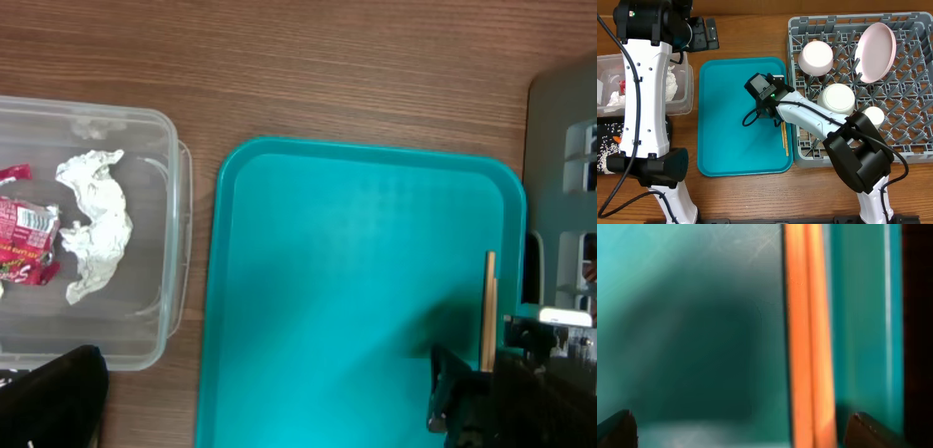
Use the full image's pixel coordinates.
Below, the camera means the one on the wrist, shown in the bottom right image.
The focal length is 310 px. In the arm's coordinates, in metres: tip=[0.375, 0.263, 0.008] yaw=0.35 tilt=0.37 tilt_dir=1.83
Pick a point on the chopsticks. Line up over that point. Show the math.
Chopsticks: at (803, 316)
Going straight down, the gripper lands at: (739, 413)
Gap right in the picture: about 0.021 m
Gap up in the picture: about 0.033 m
Picture right, in the arm's axes = (cos(yaw), sin(yaw)) = (cos(0.35), sin(0.35)) = (0.939, 0.343)
Picture up, in the arm's axes = (-sin(yaw), cos(yaw)) = (-0.343, 0.939)
Move = gap right * picture right + gap up * picture up = 0.021 * (0.939, 0.343) + 0.033 * (-0.343, 0.939) = (0.008, 0.038) m
New position = tip + move = (0.375, 0.263) + (0.008, 0.038) = (0.383, 0.301) m
Distance to move = sqrt(0.008^2 + 0.038^2) = 0.039 m
Lined up before the move (within 0.02 m)? 0.039 >= 0.02, so no
